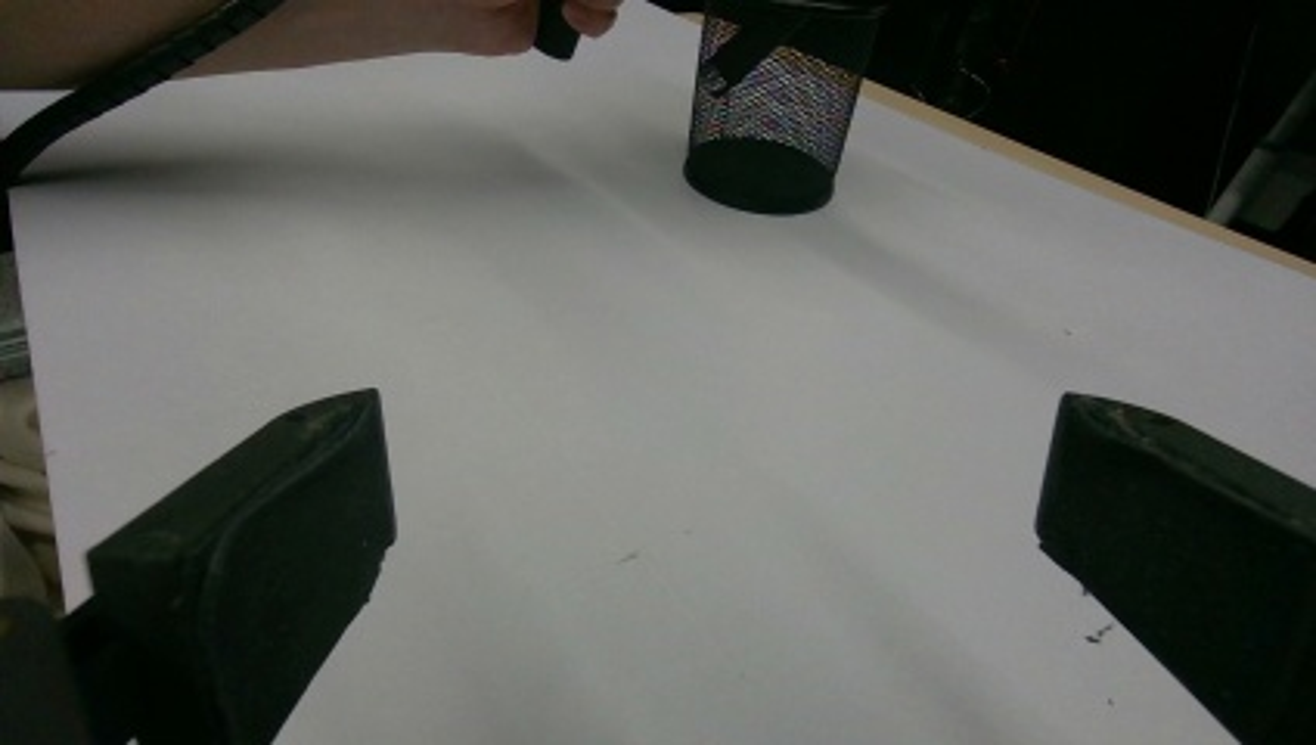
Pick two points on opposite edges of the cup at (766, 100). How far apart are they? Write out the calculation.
Actual span: about 7.6 cm
Edge pixels: (695, 93), (853, 110)
Span in the image = sqrt((853 - 695)^2 + (110 - 93)^2) = 159 px
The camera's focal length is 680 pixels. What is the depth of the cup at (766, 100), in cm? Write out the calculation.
Depth = focal length * actual span / span in the image = 680 * 7.6 / 159 = 32.5 cm
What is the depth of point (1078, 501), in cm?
8.3
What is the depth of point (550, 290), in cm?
27.7
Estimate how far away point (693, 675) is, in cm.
16.2
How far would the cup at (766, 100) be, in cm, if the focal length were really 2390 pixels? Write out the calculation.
Depth = focal length * actual span / span in the image = 2390 * 7.6 / 159 = 114.2 cm
